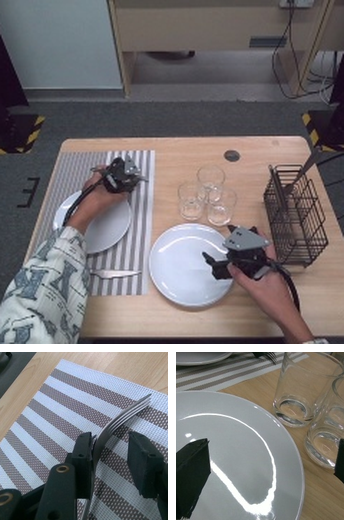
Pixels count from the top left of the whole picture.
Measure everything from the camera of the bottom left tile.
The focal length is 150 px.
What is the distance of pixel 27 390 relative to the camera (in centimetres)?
19.6

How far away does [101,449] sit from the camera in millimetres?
118

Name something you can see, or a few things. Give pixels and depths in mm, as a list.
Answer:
- fork [121,421]: 106 mm
- striped placemat [33,422]: 169 mm

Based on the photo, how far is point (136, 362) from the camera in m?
0.136

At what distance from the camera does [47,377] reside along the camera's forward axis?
0.614ft

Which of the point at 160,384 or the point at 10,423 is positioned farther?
the point at 10,423

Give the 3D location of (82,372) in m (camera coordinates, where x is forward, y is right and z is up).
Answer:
(0.163, -0.002, 0.068)

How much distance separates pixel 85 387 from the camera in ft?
0.502

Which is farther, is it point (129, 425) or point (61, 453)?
point (61, 453)

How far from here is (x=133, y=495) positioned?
100 mm

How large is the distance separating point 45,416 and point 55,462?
0.178ft

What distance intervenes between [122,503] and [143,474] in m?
0.040

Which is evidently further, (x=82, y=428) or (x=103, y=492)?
(x=82, y=428)

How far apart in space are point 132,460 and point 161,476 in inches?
0.81

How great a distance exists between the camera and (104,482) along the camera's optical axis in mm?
111

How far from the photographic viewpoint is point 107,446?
117mm

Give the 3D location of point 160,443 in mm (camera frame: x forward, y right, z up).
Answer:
(103, 53, -5)

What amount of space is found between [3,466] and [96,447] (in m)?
0.116
